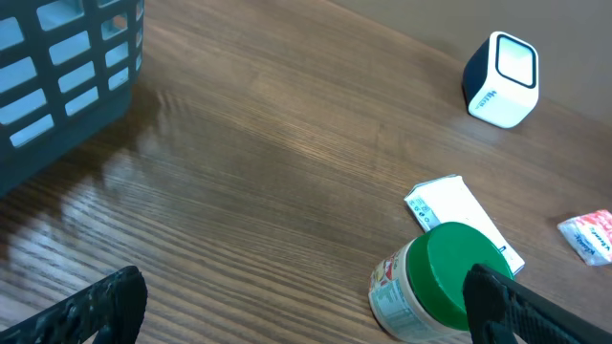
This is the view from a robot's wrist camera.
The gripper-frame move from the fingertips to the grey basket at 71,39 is 13.3 centimeters left, 6.3 centimeters up and 11.9 centimeters forward.
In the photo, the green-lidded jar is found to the right of the gripper.
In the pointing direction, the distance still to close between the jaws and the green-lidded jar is 7.5 centimeters.
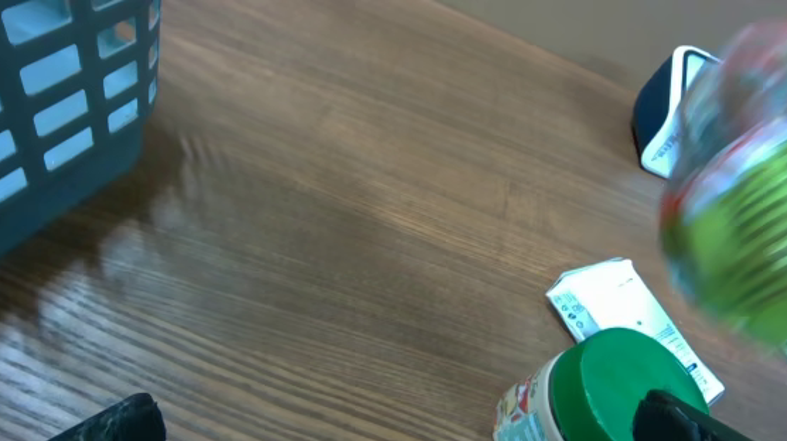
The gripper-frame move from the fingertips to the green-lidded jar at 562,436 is 7.0 centimeters right, 8.4 centimeters down and 7.2 centimeters forward.
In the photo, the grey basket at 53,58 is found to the left of the gripper.
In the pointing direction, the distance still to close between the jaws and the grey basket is 11.9 centimeters.
